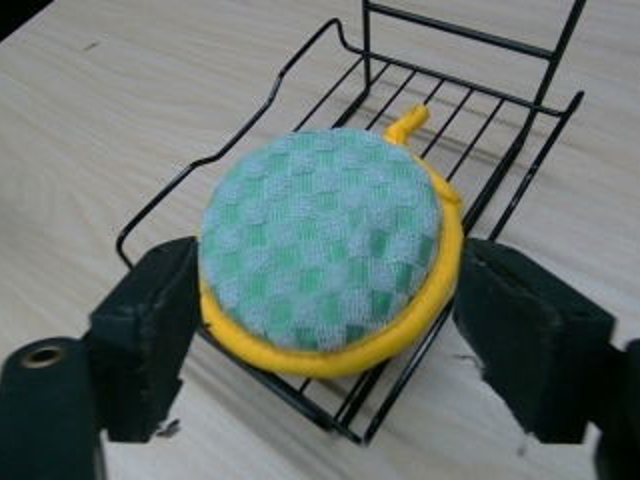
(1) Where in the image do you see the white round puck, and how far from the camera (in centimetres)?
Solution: I'd need a view that shows the white round puck, and this one doesn't.
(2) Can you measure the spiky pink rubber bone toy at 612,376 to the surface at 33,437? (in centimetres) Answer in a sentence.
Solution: The camera can't see the spiky pink rubber bone toy from here.
